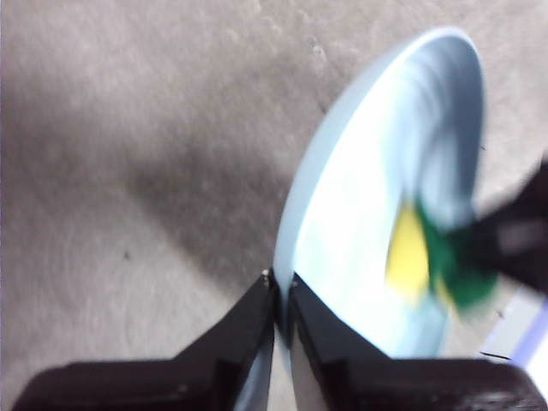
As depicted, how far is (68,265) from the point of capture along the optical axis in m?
0.234

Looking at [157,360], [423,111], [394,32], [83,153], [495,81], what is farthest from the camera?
[495,81]

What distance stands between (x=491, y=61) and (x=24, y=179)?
454 millimetres

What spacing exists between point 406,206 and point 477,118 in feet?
0.187

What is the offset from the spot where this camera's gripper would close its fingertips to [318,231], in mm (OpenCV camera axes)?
(15, -17, 14)

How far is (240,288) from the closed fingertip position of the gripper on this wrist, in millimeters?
146

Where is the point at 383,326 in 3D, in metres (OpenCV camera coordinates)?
(0.050, 0.059, 0.189)

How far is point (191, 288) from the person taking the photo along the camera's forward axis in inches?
10.20

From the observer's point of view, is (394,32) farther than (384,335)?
Yes

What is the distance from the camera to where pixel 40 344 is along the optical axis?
0.728 ft

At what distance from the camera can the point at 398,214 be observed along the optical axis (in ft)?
0.611

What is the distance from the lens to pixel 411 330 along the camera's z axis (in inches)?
7.95

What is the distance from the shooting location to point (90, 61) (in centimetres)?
26.4

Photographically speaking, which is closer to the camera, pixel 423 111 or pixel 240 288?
pixel 423 111

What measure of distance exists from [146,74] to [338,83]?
0.522 ft

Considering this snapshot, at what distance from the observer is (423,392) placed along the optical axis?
52mm

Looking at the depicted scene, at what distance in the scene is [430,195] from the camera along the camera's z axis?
7.71 inches

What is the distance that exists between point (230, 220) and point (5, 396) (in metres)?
0.163

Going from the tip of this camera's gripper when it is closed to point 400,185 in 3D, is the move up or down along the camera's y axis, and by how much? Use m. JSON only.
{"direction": "up", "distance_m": 0.037}

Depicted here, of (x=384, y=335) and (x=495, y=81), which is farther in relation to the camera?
(x=495, y=81)

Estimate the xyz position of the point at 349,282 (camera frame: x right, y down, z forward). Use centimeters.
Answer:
(3.0, 3.3, 16.8)

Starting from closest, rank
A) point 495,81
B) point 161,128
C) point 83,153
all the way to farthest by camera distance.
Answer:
1. point 83,153
2. point 161,128
3. point 495,81

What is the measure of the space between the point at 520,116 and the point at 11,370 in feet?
1.646

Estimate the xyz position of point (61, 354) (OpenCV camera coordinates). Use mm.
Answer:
(-126, 86, 225)

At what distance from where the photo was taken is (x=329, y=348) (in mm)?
82

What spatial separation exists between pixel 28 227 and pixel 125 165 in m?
0.066

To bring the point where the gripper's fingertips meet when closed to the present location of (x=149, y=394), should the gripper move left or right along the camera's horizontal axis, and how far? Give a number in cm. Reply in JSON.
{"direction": "left", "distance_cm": 1.7}
